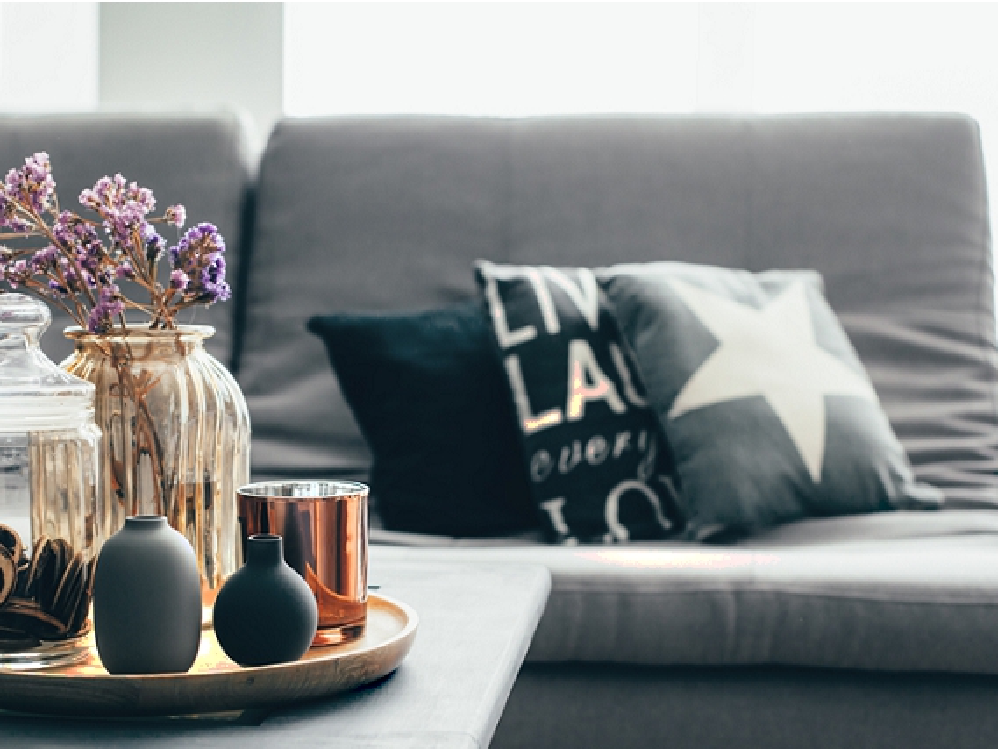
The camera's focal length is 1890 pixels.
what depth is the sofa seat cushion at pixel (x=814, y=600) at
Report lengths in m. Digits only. 1.919
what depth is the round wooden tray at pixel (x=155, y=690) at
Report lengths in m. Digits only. 1.234
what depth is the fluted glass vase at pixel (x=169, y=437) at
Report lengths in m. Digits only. 1.370
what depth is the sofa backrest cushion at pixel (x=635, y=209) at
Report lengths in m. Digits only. 2.530
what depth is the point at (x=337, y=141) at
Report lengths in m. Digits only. 2.618
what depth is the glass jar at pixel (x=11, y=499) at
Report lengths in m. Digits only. 1.300
